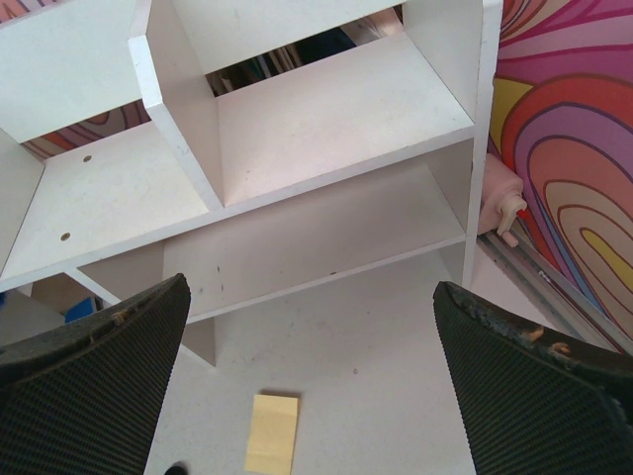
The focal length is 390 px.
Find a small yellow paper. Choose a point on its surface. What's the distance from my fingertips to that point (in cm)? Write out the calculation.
Where the fingertips would meet: at (311, 287), depth ~ 14.9 cm
Small yellow paper: at (273, 425), depth ~ 42.3 cm
Ahead = object depth - fingertip depth = 42.3 - 14.9 = 27.4 cm
Right of the fingertips ~ -4.4 cm
Down from the fingertips ~ 18.2 cm
Total distance = sqrt(ahead**2 + right**2 + down**2) = sqrt(27.4**2 + (-4.4)**2 + 18.2**2) = 33.2 cm
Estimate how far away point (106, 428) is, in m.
0.092
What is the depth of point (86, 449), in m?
0.084
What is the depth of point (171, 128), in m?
0.224
